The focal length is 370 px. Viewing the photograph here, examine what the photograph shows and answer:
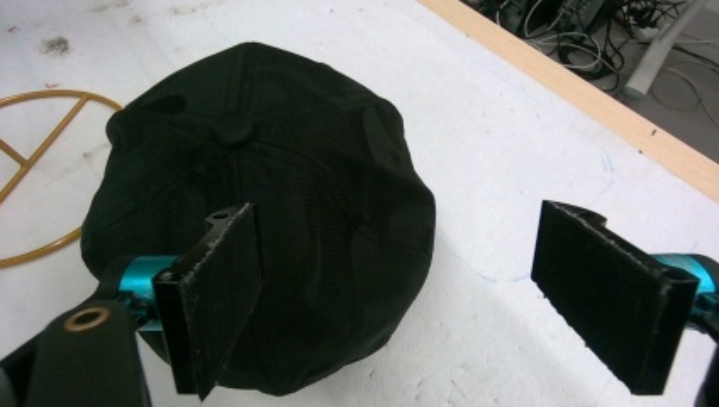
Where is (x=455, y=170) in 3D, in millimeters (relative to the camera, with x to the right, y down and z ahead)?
(77, -26, 294)

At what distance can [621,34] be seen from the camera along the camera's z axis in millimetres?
1496

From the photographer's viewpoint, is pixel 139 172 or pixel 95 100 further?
pixel 95 100

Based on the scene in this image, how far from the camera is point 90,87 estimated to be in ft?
1.036

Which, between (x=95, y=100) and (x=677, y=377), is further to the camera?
(x=95, y=100)

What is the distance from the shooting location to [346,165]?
15.8cm

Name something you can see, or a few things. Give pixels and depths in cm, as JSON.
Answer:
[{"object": "cap", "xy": [261, 195], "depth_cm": 14.4}]

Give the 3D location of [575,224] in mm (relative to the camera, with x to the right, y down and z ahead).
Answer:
(50, 5, 84)

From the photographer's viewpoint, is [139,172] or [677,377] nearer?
[139,172]

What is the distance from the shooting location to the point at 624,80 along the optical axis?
52.65 inches

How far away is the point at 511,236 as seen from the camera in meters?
0.265

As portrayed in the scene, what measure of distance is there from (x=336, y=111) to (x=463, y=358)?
0.162 metres

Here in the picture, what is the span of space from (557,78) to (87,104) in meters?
0.445

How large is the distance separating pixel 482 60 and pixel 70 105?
375mm

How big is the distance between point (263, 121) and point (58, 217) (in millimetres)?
200

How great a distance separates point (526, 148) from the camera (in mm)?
311

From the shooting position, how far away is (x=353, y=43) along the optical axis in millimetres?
370

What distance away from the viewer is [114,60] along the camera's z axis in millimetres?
335
